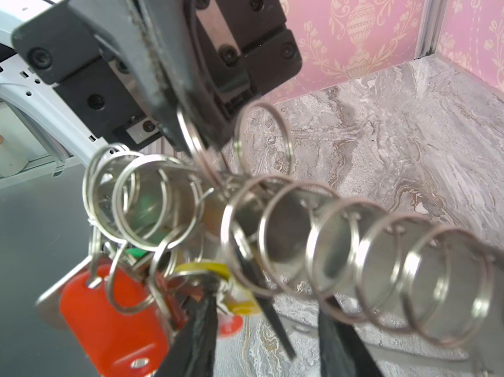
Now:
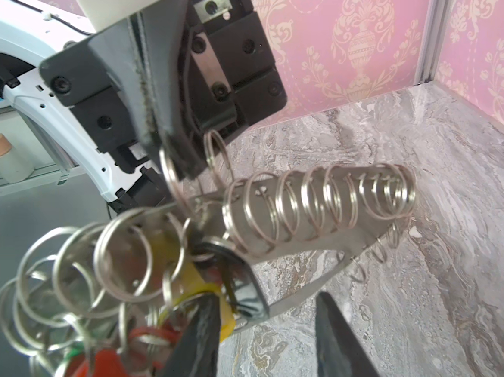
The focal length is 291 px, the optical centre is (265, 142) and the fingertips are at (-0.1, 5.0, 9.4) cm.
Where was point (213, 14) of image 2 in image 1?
out of view
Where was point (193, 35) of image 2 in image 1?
out of view
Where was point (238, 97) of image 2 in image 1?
[249, 63]
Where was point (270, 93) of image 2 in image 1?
[283, 57]
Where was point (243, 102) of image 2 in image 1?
[253, 68]
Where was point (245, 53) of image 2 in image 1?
[253, 10]
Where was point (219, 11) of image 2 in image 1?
out of view
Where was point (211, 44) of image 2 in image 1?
out of view
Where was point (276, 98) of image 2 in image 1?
[290, 62]
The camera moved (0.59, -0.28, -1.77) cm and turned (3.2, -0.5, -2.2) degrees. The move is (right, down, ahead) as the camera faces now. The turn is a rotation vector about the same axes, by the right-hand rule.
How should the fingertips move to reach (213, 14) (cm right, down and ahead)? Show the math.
Match in image 1: out of view, so can't triangulate
Depth by eye ≈ 14.8 cm
Right of the camera ≈ -2.7 cm
Down from the camera ≈ -6.1 cm
From the fingertips = (right, down, depth) - fingertips = (-2.7, -6.1, 14.8) - (-0.1, 5.0, 9.4) = (-2.6, -11.1, 5.4) cm
Would the fingertips close on that exact spot? no
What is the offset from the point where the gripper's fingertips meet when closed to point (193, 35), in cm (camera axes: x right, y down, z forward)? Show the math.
Match in image 1: out of view, so can't triangulate
Depth by eye ≈ 12.3 cm
Right of the camera ≈ -3.0 cm
Down from the camera ≈ -4.3 cm
From the fingertips = (right, down, depth) - fingertips = (-3.0, -4.3, 12.3) - (-0.1, 5.0, 9.4) = (-2.9, -9.3, 2.9) cm
Would the fingertips close on that exact spot? no
